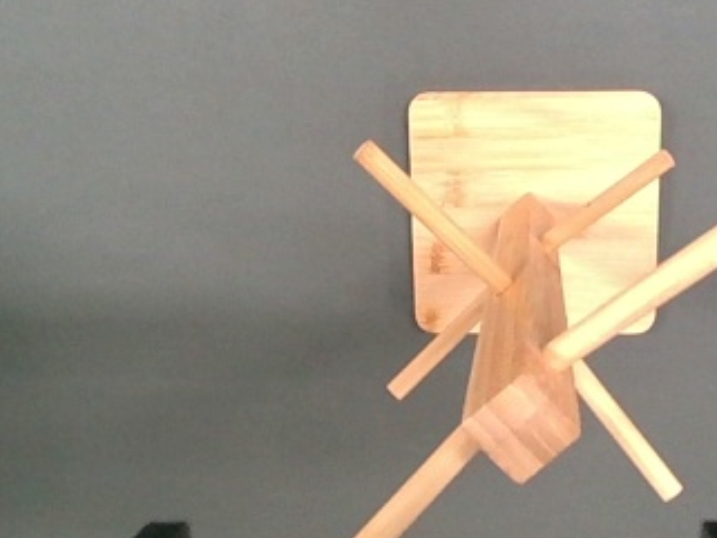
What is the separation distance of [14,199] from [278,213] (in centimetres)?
18.6

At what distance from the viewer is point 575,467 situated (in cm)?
60.5

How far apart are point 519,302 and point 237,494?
0.40 m

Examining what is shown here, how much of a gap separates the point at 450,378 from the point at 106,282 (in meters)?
0.25

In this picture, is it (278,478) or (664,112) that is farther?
(278,478)

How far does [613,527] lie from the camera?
610 mm

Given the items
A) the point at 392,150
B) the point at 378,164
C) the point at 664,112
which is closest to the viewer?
the point at 378,164

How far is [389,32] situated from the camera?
0.56 meters

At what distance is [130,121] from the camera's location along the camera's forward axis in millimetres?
609

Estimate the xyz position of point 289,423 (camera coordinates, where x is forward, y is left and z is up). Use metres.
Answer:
(0.637, 0.047, -0.110)

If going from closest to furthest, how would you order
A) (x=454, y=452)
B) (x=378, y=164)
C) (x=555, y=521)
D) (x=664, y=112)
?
(x=454, y=452)
(x=378, y=164)
(x=664, y=112)
(x=555, y=521)

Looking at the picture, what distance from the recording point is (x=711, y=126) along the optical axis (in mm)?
536

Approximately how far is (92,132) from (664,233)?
39.3cm

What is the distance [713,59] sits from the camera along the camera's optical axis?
1.728 ft

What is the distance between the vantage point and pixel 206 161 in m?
0.60

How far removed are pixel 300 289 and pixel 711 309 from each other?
0.929 feet

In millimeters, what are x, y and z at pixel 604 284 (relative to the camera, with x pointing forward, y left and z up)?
(566, -165, -11)

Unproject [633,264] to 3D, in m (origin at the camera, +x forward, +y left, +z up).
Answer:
(0.558, -0.183, 0.003)

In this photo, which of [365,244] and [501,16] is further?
[365,244]

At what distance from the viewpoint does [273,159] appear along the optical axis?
1.956 feet

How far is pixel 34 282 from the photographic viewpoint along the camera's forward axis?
2.127 feet

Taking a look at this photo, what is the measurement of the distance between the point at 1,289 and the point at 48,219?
64 millimetres
